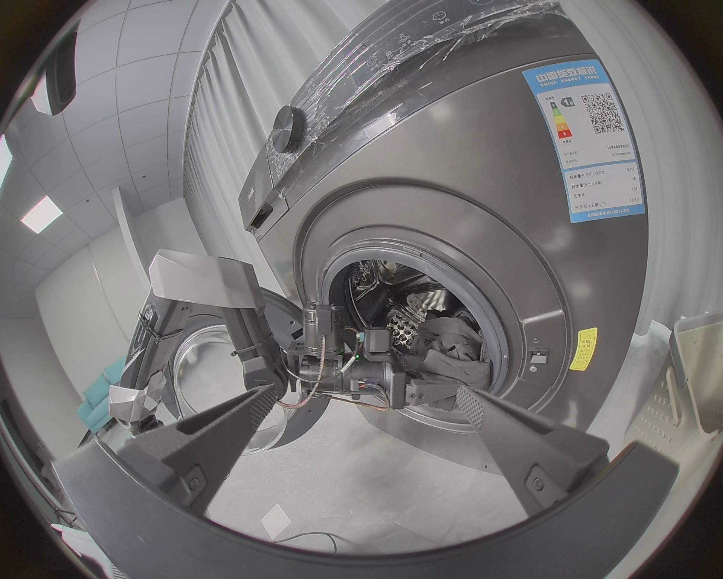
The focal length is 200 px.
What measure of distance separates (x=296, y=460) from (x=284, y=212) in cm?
84.6

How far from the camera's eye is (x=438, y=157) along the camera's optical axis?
0.129 meters

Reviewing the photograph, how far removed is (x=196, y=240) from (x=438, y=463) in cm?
442.7

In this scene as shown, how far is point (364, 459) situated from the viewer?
51.7 cm

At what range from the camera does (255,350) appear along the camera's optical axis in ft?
0.718

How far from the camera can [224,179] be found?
1378 mm

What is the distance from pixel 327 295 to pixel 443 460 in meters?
0.566

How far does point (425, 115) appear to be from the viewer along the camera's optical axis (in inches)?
4.49

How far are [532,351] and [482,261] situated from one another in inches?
4.48

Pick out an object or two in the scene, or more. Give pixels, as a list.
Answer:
- basket [700,377]
- open door [203,377]

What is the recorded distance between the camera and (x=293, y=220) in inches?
11.27

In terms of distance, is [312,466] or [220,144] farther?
[220,144]

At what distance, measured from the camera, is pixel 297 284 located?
396 millimetres

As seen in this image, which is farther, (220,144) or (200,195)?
(200,195)

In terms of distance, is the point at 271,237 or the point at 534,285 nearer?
the point at 534,285

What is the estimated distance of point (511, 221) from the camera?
0.399 ft

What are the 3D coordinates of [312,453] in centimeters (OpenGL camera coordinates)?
(-18.9, -62.6, -59.7)

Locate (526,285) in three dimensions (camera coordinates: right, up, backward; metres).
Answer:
(0.143, 0.003, -0.139)
